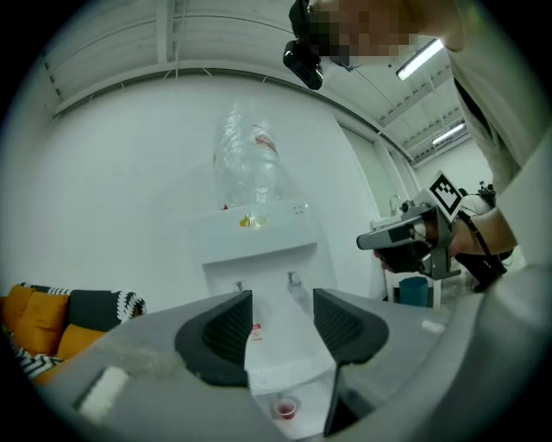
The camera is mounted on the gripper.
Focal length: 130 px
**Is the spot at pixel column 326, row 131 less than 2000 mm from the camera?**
Yep

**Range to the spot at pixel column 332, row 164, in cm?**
Roughly 101.1 cm.

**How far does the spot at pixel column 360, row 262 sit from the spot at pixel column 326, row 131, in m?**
It's about 1.285 m.

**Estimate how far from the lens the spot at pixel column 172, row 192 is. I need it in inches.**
Somewhere near 21.5 in.

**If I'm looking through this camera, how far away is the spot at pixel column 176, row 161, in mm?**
It's 583 mm away.

